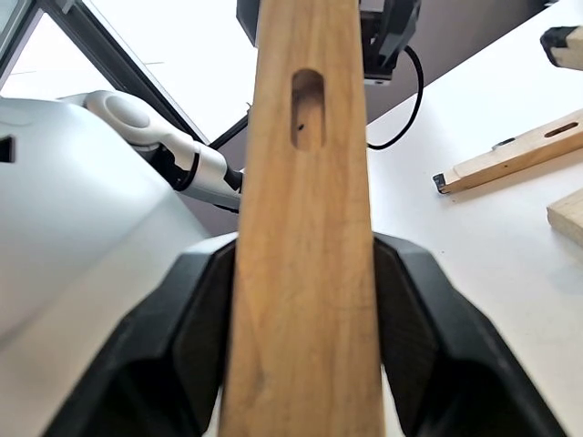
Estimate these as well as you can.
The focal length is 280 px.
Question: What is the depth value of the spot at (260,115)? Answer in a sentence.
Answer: From where the picture was taken, the spot at (260,115) is about 95 mm away.

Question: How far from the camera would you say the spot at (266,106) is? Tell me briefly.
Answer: The spot at (266,106) is at a depth of 96 mm.

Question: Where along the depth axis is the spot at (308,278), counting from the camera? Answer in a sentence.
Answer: The picture puts the spot at (308,278) at a depth of 78 mm.

